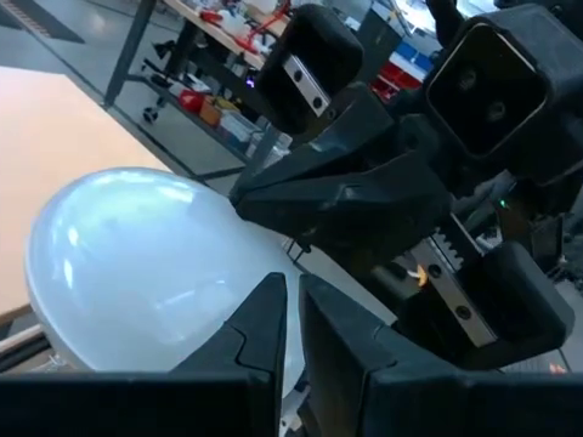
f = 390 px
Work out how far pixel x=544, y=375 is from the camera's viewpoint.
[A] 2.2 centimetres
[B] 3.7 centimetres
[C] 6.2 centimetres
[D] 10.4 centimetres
B
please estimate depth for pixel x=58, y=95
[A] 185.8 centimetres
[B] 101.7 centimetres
B
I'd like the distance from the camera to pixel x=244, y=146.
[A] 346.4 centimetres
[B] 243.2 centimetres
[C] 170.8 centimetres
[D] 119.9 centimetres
B
